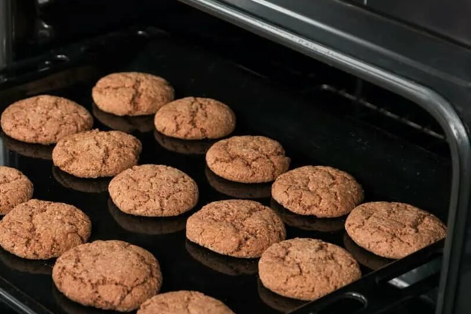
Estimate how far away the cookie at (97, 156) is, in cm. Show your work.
Edges: (51, 153), (140, 153)
True size ≈ 6.9 cm
Size in pixels = 140 - 51 = 89 px
Focal length ≈ 1750 px
Distance from the camera = focal length × true size / size in pixels = 1750 × 6.9 / 89 = 135.7 cm
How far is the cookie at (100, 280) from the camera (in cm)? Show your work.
Edges: (54, 263), (161, 285)
True size ≈ 7.4 cm
Size in pixels = √((161 - 54)² + (285 - 263)²) = 109 px
Distance from the camera = focal length × true size / size in pixels = 1750 × 7.4 / 109 = 118.8 cm
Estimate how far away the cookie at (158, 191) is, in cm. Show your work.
Edges: (108, 190), (198, 190)
True size ≈ 6.7 cm
Size in pixels = 198 - 108 = 90 px
Distance from the camera = focal length × true size / size in pixels = 1750 × 6.7 / 90 = 130.3 cm
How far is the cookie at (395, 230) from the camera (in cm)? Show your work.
Edges: (344, 227), (446, 233)
True size ≈ 7.3 cm
Size in pixels = √((446 - 344)² + (233 - 227)²) = 102 px
Distance from the camera = focal length × true size / size in pixels = 1750 × 7.3 / 102 = 125.2 cm
